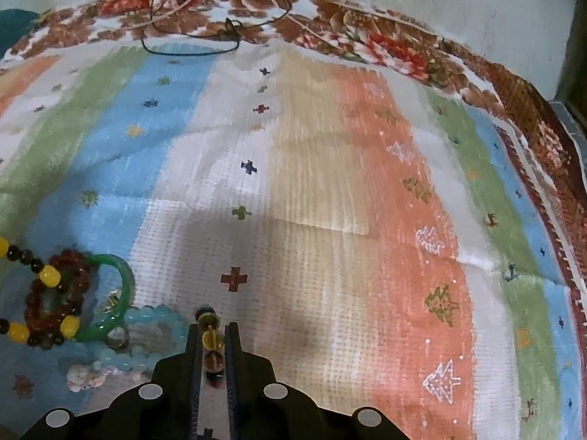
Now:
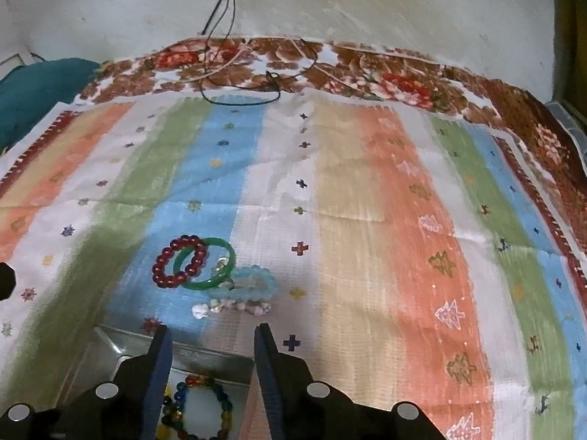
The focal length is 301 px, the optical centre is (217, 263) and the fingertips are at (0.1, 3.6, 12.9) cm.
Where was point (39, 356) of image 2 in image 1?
out of view
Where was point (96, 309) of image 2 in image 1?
out of view
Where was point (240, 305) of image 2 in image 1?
[134, 375]
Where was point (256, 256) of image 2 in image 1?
[165, 289]
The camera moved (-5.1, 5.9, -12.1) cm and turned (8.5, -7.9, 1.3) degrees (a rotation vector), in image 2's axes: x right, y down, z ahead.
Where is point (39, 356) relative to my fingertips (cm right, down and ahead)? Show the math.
In image 1: out of view, so can't triangulate
Depth ≈ 27.8 cm
Right of the camera ≈ -19.6 cm
Down from the camera ≈ 10.3 cm
Offset = (right, down, depth) − fingertips = (-19.6, 10.3, 27.8) − (0.1, 3.6, 12.9) = (-19.7, 6.7, 14.9) cm
Between the fingers? no
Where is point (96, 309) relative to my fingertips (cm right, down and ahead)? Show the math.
In image 1: out of view, so can't triangulate
Depth ≈ 31.5 cm
Right of the camera ≈ -13.5 cm
Down from the camera ≈ 5.1 cm
Offset = (right, down, depth) − fingertips = (-13.5, 5.1, 31.5) − (0.1, 3.6, 12.9) = (-13.6, 1.5, 18.6) cm
Between the fingers? no
